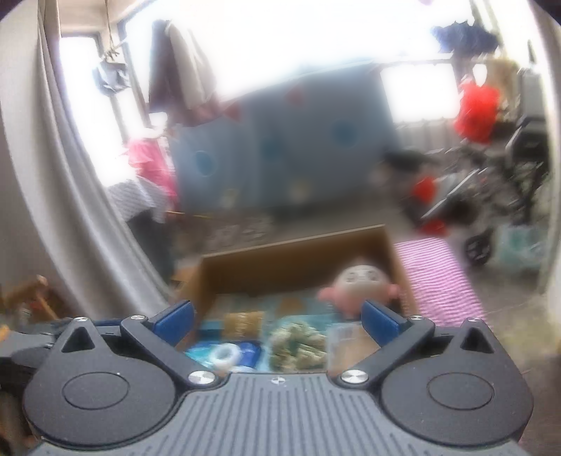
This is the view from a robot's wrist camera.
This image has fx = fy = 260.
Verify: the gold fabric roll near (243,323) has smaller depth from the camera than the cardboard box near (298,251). Yes
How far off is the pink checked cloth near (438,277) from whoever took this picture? The depth at the pink checked cloth near (438,277) is 43.4 cm.
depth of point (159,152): In camera coordinates, point (159,152) has a depth of 199.2 cm.
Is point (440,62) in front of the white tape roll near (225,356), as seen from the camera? No
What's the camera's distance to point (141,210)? The image puts point (141,210) at a depth of 143.1 cm.
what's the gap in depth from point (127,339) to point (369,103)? With point (127,339) set to zero depth, point (369,103) sits at 136.3 cm.
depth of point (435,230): The depth of point (435,230) is 130.6 cm.
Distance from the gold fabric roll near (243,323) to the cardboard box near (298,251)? The straight-line distance between the cardboard box near (298,251) and the gold fabric roll near (243,323) is 16.2 cm.
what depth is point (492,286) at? Point (492,286) sits 85.4 cm from the camera.
